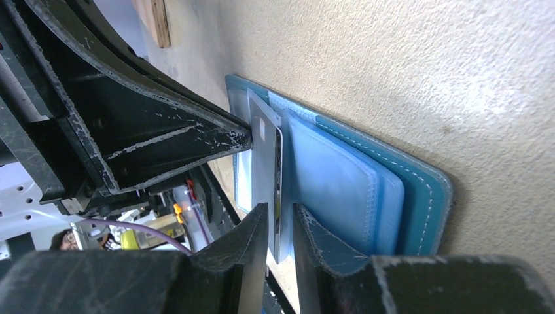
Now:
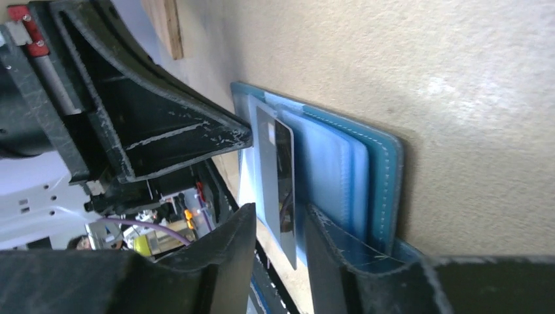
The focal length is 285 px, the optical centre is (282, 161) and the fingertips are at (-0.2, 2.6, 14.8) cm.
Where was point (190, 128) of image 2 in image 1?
[181, 131]
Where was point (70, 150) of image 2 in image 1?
[38, 163]
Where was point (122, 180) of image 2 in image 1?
[104, 193]
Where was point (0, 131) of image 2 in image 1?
out of view
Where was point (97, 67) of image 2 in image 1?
[66, 64]
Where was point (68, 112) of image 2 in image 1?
[32, 118]
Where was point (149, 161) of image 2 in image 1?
[135, 169]
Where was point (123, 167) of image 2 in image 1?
[105, 178]
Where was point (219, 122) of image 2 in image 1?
[214, 123]
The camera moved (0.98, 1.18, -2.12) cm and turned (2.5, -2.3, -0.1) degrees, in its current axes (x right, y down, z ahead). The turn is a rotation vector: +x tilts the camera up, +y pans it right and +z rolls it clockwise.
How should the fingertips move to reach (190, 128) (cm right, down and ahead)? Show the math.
In image 1: (181, 131)
Lens distortion: small
With the camera's turn undone = (181, 131) rotated by (-2.5, 2.3, 0.1) degrees = (194, 144)
Parallax in y = 144 - 128 = 16 px
Pixels from centre = 144 - 161 = -17 px
Depth = (focal length * move down - pixels from centre * move ahead) / parallax = (285 * 1.18 - (-17) * (-2.12)) / 16 = (336.3 - 36.04) / 16 = 300.26 / 16 = 18.8 cm
Right of the camera = (x - centre x) * depth / focal length = (190 - 282) * 18.8 / 285 = -6.1 cm
Down from the camera = (y - centre y) * depth / focal length = (128 - 161) * 18.8 / 285 = -2.2 cm
Offset = (right, down, depth) - fingertips = (-6.1, -2.2, 18.8) - (-0.2, 2.6, 14.8) = (-5.9, -4.8, 4.0) cm
If I closed now, would that point be between the fingertips? no
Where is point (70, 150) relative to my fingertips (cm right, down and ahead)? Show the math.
In image 1: (38, 163)
Lens distortion: small
With the camera's turn undone = (38, 163) rotated by (-2.5, 2.3, 0.1) degrees = (57, 175)
Parallax in y = 175 - 150 = 25 px
Pixels from centre = 175 - 161 = 14 px
Depth = (focal length * move down - pixels from centre * move ahead) / parallax = (285 * 1.18 - 14 * (-2.12)) / 25 = (336.3 - (-29.68)) / 25 = 365.98 / 25 = 14.6 cm
Right of the camera = (x - centre x) * depth / focal length = (70 - 282) * 14.6 / 285 = -10.9 cm
Down from the camera = (y - centre y) * depth / focal length = (150 - 161) * 14.6 / 285 = -0.6 cm
Offset = (right, down, depth) - fingertips = (-10.9, -0.6, 14.6) - (-0.2, 2.6, 14.8) = (-10.7, -3.2, -0.2) cm
If I closed now, would that point be between the fingertips? no
